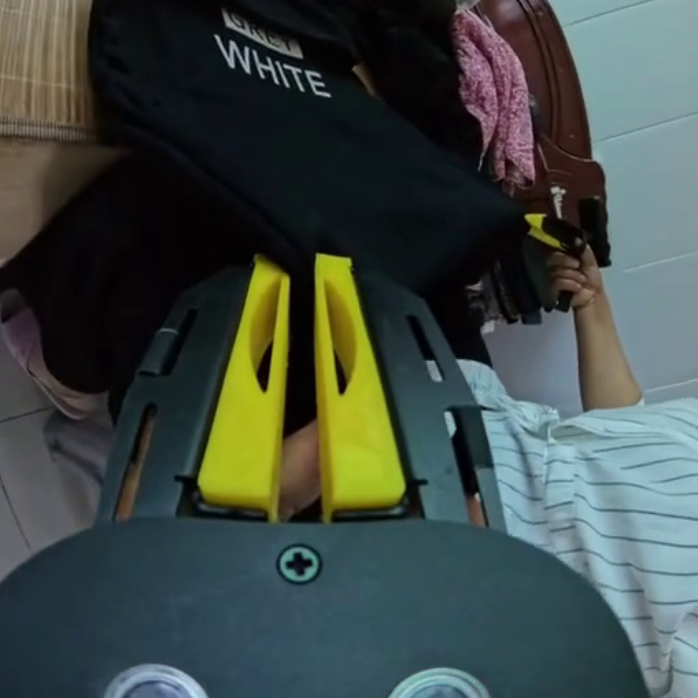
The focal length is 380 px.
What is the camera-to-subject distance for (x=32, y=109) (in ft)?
0.719

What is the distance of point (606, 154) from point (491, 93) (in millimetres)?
1083

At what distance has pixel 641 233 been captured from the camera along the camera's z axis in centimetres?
173.2

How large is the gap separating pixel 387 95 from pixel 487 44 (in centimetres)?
55.2

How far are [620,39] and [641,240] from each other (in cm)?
115.4

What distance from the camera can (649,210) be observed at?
1671mm

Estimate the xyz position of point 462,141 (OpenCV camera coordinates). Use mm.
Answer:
(395, -662, 1126)

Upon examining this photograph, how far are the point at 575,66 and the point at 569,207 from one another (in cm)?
81.0

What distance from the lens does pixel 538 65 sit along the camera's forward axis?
1.585 m

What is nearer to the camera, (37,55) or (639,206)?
(37,55)

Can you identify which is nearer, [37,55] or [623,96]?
[37,55]

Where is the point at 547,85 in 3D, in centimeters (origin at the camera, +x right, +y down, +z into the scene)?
(112.8, -133.1, 160.7)

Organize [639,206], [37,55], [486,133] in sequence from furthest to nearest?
[639,206]
[486,133]
[37,55]

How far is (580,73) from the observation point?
158.7cm

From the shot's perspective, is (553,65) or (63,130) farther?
(553,65)

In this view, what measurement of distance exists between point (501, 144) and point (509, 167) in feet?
0.364

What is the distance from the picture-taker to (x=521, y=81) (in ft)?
4.007

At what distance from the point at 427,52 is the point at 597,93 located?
4.841 ft

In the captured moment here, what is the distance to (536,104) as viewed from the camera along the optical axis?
1.645 m

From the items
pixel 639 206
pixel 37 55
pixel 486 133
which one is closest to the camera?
pixel 37 55

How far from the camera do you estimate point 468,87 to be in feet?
3.530

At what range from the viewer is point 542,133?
1.681m

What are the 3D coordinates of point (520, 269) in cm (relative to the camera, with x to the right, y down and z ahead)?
(69.2, -29.2, 145.2)
